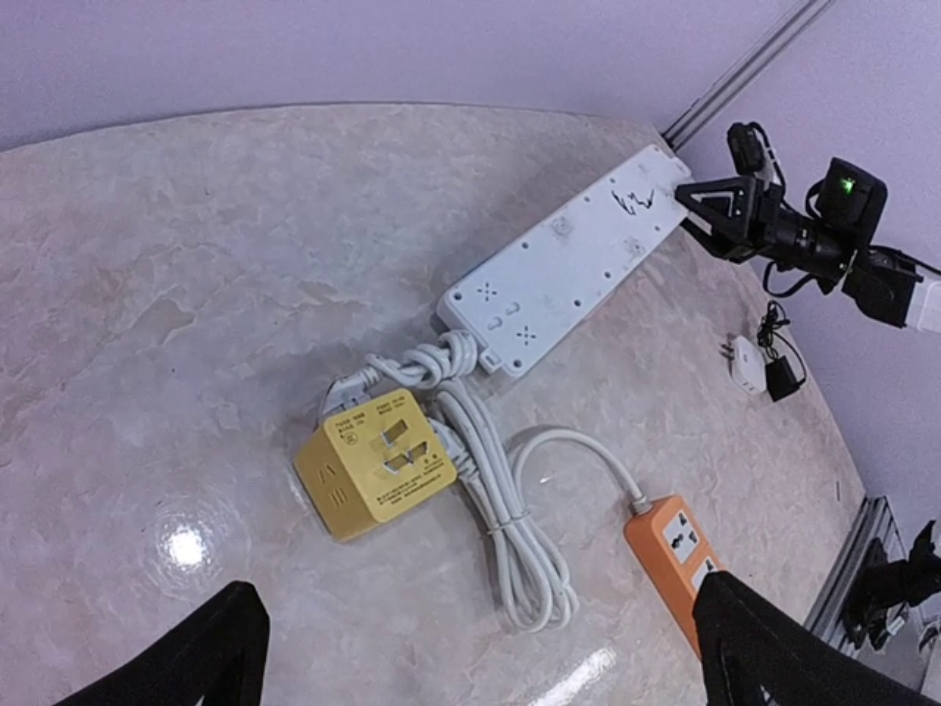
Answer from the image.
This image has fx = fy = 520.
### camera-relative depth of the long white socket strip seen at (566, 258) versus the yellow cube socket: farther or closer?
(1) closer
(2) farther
(2)

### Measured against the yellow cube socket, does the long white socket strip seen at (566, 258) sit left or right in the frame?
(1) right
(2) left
(1)

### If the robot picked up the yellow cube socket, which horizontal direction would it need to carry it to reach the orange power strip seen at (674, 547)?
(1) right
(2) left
(1)

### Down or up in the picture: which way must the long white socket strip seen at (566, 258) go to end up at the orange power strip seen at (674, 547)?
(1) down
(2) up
(1)

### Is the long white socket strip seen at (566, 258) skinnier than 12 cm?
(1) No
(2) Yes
(2)

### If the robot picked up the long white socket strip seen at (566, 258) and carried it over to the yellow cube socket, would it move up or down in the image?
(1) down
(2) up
(1)

